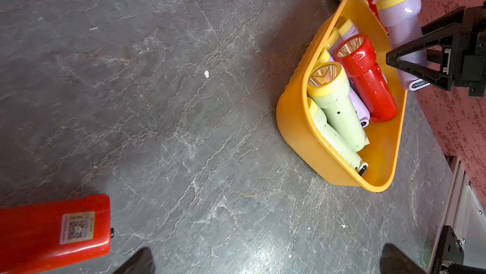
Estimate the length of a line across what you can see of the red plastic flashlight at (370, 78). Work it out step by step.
Actual size ≈ 12.4 cm
Edge pixels: (347, 39), (393, 117)
Apparent size = √((393 - 347)² + (117 - 39)²) = 91 px
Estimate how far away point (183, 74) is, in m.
0.23
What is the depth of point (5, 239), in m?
0.12
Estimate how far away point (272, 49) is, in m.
0.30
